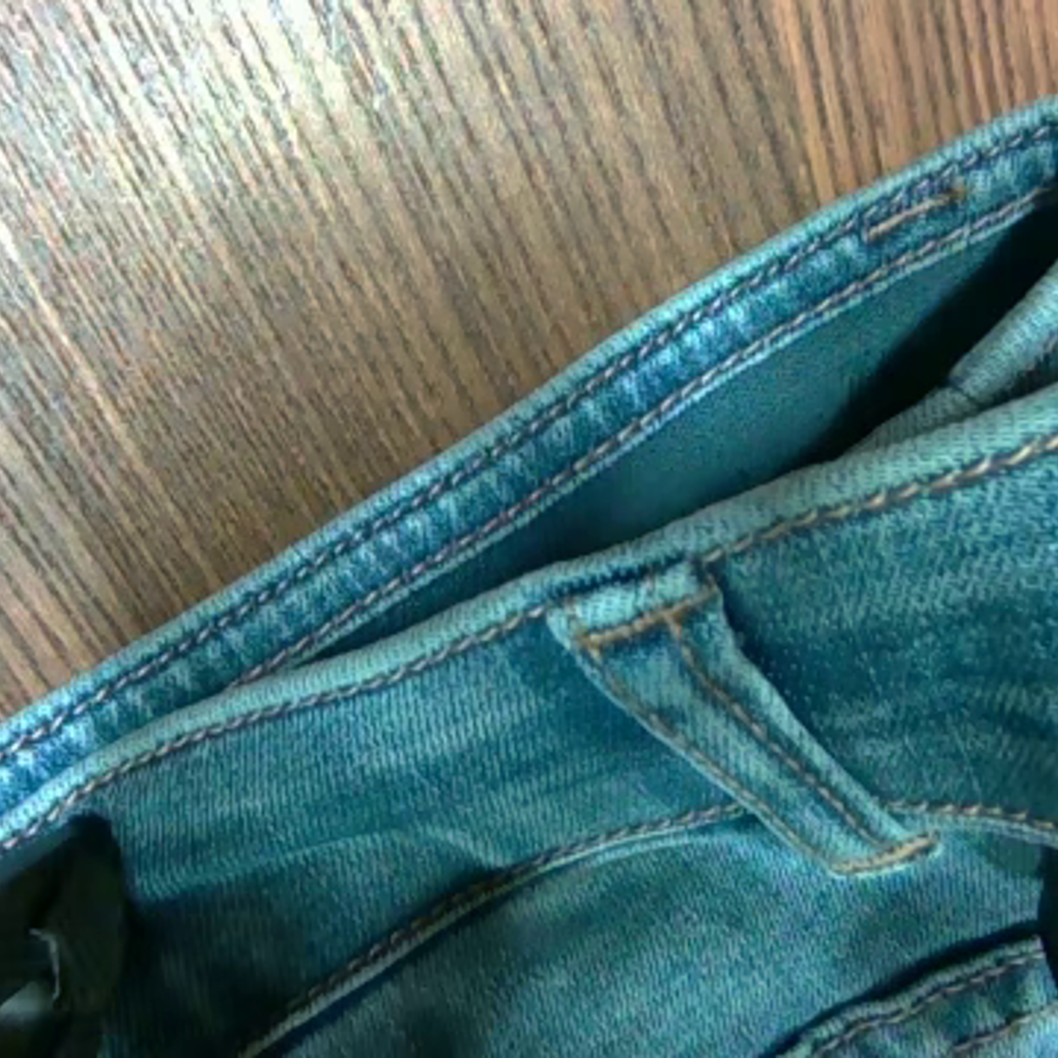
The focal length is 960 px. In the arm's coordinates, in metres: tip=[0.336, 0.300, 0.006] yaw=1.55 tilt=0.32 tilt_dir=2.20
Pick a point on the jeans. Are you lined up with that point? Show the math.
Jeans: pixel (524, 783)
Going straight down, the gripper lands at: (561, 819)
Offset right in the picture ≈ -0.004 m
Offset up in the picture ≈ 0.005 m
Picture right, in the arm's axes = (cos(yaw), sin(yaw)) = (cos(1.55), sin(1.55)) = (0.021, 1.000)
Picture up, in the arm's axes = (-sin(yaw), cos(yaw)) = (-1.000, 0.021)
Move = offset right × picture right + offset up × picture up = -0.004 × (0.021, 1.000) + 0.005 × (-1.000, 0.021) = (-0.005, -0.004) m
Target = tip + move = (0.336, 0.300) + (-0.005, -0.004) = (0.331, 0.296) m
Distance to move = √((-0.005)² + (-0.004)²) = 0.006 m
Lined up (within 0.02 m)? 0.006 < 0.02, so yes
